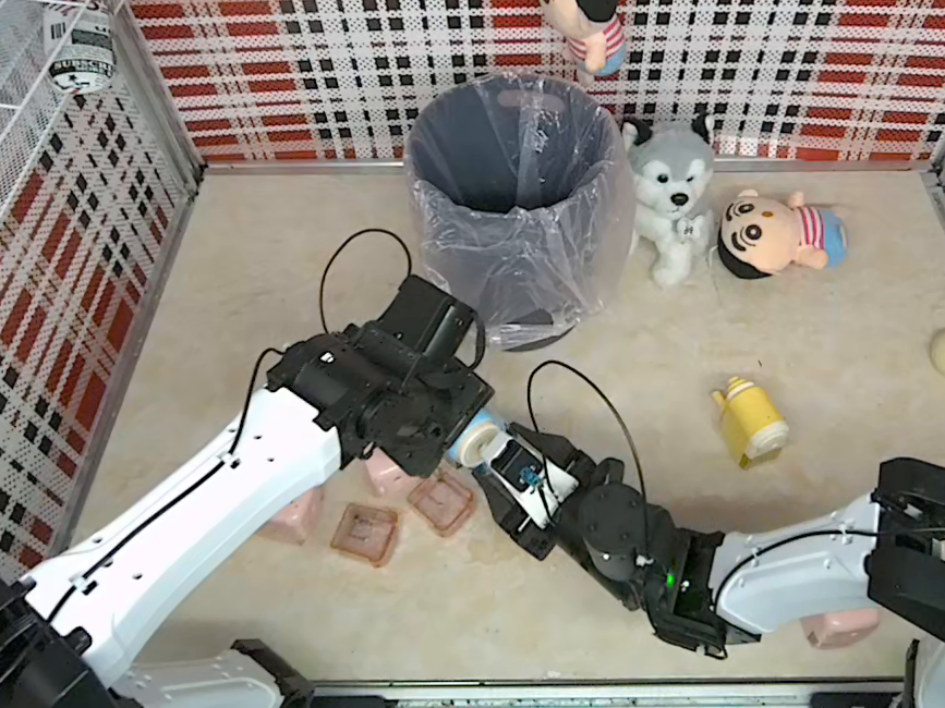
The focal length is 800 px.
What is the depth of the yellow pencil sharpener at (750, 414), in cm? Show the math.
Edge pixels: (738, 375), (762, 454)
Real size ≈ 8.9 cm
Apparent size = sqrt((762 - 738)^2 + (454 - 375)^2) = 83 px
Depth = focal length * real size / apparent size = 800 * 8.9 / 83 = 85.8 cm
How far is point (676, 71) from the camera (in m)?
1.177
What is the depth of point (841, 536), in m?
0.525
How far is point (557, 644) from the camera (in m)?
0.815
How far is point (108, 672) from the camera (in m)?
0.419
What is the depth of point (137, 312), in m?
1.119
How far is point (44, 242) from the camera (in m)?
0.924
